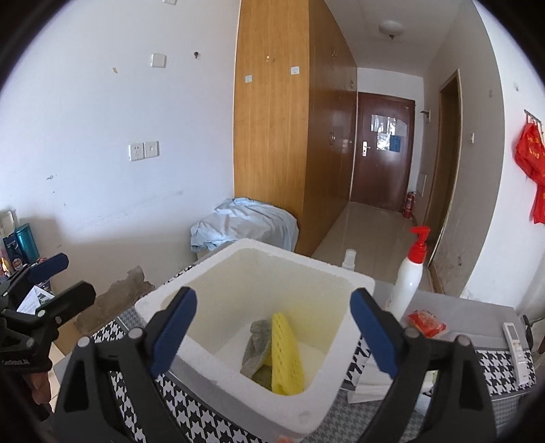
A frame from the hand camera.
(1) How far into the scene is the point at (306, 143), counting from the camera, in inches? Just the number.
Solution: 48.8
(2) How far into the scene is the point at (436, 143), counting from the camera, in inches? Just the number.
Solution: 73.5
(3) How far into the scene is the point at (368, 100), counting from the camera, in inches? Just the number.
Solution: 109.6
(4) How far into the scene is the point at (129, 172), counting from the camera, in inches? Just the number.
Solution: 33.1
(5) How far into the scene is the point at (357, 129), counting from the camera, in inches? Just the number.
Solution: 121.9
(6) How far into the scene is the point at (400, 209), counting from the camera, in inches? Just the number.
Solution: 127.3
